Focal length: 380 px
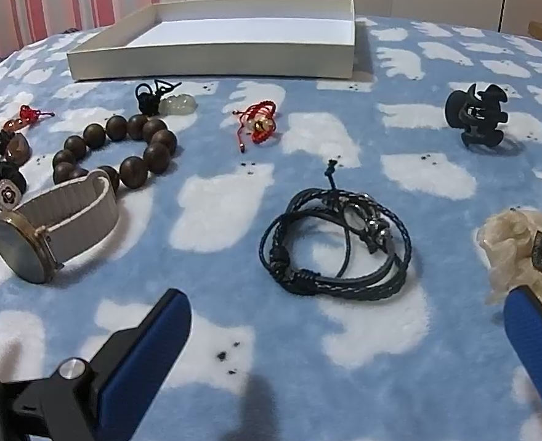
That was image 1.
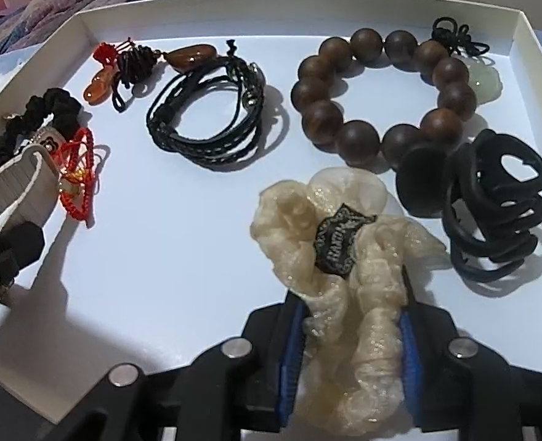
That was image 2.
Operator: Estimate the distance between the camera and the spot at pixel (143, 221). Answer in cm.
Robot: Close to 16.6 cm.
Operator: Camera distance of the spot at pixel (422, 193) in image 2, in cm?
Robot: The spot at pixel (422, 193) in image 2 sits about 12.9 cm away.
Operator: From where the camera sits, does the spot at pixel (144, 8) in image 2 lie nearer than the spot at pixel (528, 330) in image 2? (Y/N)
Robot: N.
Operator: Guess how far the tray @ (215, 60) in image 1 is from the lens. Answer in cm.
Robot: Around 34.4 cm.
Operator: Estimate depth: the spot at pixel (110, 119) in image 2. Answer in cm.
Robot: 21.0 cm or so.
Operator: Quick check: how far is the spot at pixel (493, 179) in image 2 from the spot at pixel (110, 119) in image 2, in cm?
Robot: Close to 20.4 cm.
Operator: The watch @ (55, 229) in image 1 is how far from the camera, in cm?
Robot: It's about 16.9 cm away.
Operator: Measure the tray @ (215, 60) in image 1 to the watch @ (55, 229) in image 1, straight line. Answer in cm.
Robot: 24.3 cm or so.
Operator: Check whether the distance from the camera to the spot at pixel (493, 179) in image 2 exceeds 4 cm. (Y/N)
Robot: Y.
